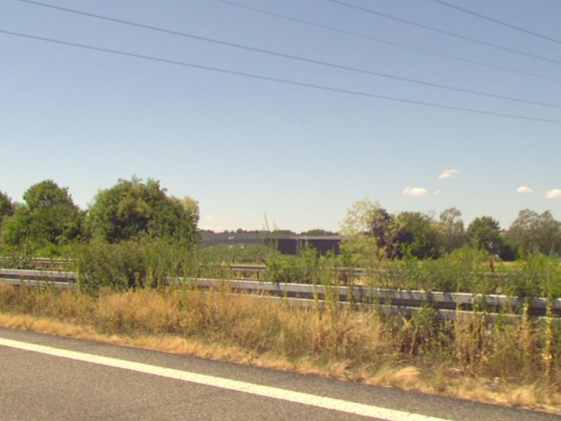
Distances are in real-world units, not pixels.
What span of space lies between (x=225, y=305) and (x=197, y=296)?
65 cm

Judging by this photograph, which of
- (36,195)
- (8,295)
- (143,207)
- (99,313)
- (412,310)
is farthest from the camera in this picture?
(36,195)

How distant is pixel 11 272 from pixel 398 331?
946cm

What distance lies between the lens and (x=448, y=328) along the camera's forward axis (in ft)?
26.3

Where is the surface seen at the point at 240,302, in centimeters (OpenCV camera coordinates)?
(-56, 123, 984)

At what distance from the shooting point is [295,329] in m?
8.86

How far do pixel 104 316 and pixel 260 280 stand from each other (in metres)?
2.71

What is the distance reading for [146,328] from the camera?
11.5 meters

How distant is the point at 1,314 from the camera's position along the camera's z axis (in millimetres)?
13085

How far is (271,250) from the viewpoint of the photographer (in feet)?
36.2

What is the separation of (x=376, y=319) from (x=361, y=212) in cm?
137

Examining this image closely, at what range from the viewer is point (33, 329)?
37.1 feet

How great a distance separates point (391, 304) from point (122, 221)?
1610 inches

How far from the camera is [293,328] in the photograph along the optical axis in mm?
8977

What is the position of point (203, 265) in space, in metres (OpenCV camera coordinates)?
(-1.21, 0.84, 11.12)

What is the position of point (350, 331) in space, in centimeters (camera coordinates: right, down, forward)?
(81, 135, 823)

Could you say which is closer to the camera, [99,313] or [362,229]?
[362,229]

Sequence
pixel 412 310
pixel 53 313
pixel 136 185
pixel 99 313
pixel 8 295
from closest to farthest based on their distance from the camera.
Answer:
pixel 412 310 → pixel 99 313 → pixel 53 313 → pixel 8 295 → pixel 136 185

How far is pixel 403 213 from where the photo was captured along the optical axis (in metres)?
9.18

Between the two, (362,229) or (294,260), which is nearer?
(362,229)

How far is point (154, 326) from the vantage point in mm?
10714

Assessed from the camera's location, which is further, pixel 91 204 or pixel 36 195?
pixel 36 195

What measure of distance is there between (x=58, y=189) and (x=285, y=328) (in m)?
52.7
